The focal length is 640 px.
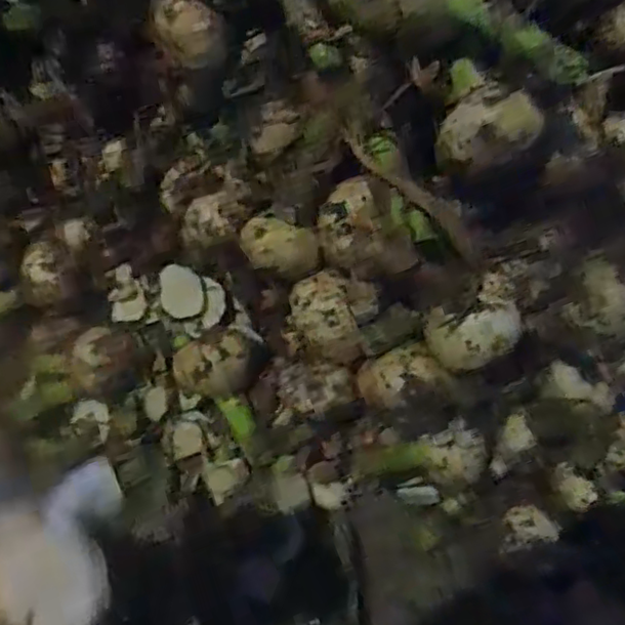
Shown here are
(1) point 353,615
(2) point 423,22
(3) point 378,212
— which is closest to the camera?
(2) point 423,22

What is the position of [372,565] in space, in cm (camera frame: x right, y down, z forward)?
(4.2, 17.5, 44.3)

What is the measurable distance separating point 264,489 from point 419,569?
4.74 inches

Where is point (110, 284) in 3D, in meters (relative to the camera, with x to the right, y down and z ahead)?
(-0.160, -0.022, 0.506)

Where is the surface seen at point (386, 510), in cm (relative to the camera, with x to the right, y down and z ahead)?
(5.2, 14.0, 45.1)

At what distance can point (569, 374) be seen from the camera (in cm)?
39.6

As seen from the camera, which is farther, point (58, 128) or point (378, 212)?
point (58, 128)

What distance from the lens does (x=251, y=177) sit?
38.6 centimetres

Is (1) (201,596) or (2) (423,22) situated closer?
(2) (423,22)

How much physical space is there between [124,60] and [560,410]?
35.1cm

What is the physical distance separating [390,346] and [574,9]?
221 millimetres

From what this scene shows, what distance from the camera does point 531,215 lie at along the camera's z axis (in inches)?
14.25

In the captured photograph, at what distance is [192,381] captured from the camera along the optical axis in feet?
1.419

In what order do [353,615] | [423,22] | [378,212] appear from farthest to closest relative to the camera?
[353,615]
[378,212]
[423,22]

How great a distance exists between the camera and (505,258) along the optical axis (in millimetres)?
369

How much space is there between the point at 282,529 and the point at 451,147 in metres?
0.285

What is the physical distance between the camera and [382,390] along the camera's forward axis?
1.207ft

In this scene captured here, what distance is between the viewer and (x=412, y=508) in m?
0.451

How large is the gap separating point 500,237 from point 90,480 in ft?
0.832

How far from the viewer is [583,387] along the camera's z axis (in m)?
0.398

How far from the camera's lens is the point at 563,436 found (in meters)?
0.413

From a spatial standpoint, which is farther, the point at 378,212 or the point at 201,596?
the point at 201,596

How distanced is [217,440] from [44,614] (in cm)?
26.6
